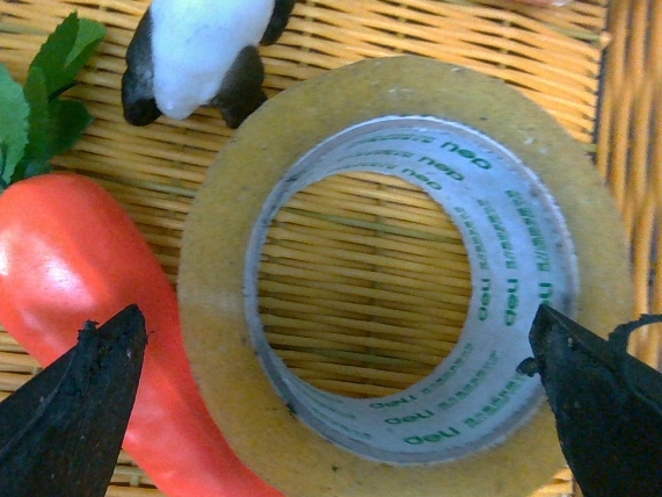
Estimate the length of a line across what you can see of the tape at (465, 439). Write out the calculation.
True size ≈ 10.9 cm
Opposite edges: (179, 285), (629, 280)
Size in the image = √((629 - 179)² + (285 - 280)²) = 450 px
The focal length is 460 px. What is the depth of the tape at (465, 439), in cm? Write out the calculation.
Distance from the camera = focal length × true size / size in the image = 460 × 10.9 / 450 = 11.1 cm
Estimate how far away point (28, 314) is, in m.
0.107
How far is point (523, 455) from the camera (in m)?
0.107
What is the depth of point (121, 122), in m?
0.152
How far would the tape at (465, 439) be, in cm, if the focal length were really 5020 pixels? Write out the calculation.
Distance from the camera = focal length × true size / size in the image = 5020 × 10.9 / 450 = 121.6 cm
